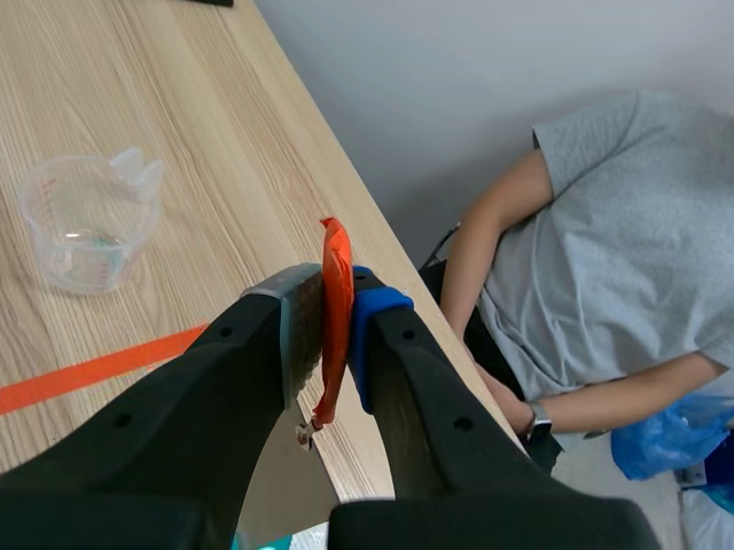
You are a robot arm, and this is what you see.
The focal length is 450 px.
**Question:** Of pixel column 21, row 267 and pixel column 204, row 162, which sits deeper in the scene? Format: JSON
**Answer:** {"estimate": "pixel column 204, row 162"}

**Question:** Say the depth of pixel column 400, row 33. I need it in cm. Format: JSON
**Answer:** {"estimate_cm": 80.4}

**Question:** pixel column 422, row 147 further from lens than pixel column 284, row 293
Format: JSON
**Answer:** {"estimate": true}

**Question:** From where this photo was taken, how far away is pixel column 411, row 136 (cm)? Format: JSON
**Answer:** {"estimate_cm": 96.6}

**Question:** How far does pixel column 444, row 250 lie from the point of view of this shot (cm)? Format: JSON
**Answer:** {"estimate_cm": 106.2}

